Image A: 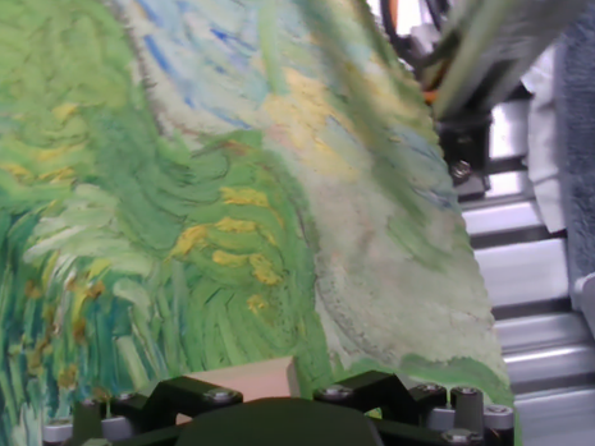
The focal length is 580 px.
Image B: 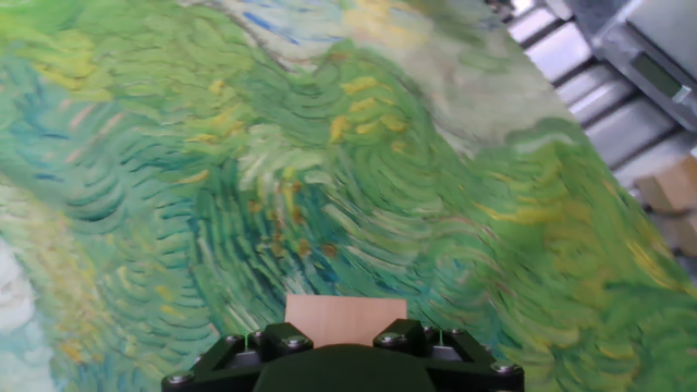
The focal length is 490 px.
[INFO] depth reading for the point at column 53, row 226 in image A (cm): 32.4
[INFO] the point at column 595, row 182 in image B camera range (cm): 37.9
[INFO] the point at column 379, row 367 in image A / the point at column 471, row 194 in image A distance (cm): 10.5
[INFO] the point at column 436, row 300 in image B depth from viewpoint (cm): 37.9
